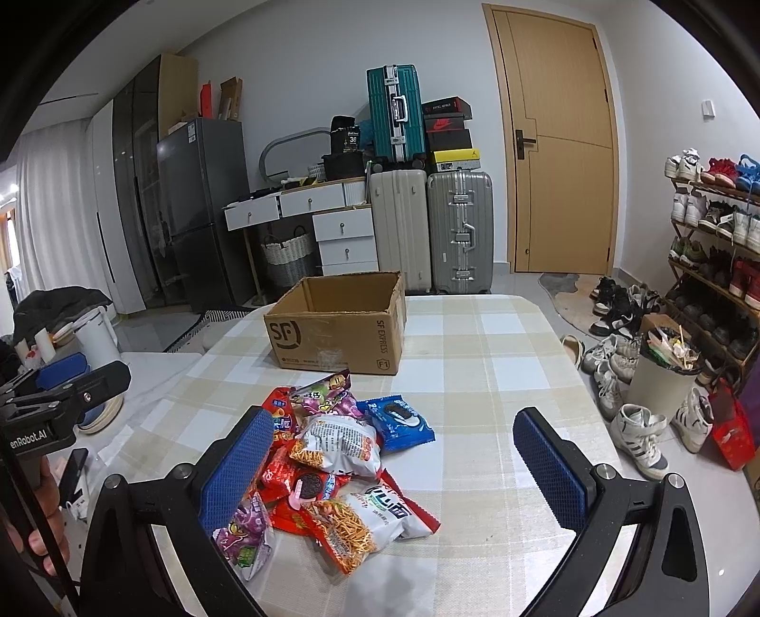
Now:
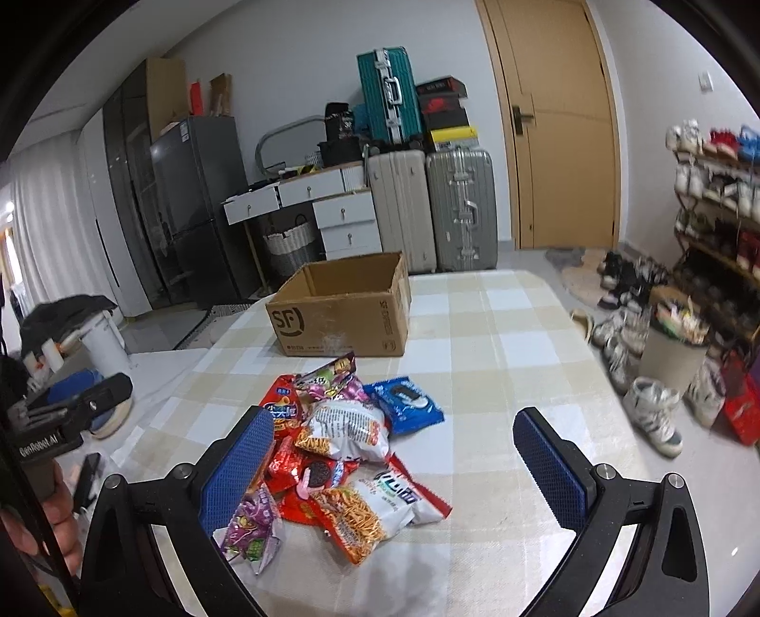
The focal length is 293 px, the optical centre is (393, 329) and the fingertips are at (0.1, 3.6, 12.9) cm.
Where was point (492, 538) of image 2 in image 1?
[479, 554]
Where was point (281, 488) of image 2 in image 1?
[273, 498]
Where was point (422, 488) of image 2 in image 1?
[412, 503]
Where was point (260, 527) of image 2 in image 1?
[251, 534]
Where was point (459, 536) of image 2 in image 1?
[447, 551]
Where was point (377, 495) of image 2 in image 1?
[369, 508]
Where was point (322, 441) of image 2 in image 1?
[316, 454]
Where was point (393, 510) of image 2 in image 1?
[383, 523]
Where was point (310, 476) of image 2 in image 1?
[302, 488]
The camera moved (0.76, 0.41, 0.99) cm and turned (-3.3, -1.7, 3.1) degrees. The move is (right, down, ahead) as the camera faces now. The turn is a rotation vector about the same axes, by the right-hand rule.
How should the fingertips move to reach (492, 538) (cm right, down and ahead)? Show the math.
In image 1: (479, 554)
Lens distortion: too large to triangulate
Depth by eye: about 20.6 cm
Right of the camera: about 9.1 cm
Down from the camera: about 19.2 cm
Offset = (right, down, depth) - fingertips = (9.1, 19.2, 20.6) - (0.1, 3.6, 12.9) = (9.0, 15.6, 7.7) cm
Between the fingers? no
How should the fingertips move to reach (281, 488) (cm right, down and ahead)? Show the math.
In image 1: (273, 498)
Lens distortion: too large to triangulate
Depth by eye: about 25.2 cm
Right of the camera: about -11.5 cm
Down from the camera: about 16.4 cm
Offset = (right, down, depth) - fingertips = (-11.5, 16.4, 25.2) - (0.1, 3.6, 12.9) = (-11.6, 12.8, 12.3) cm
Between the fingers? no
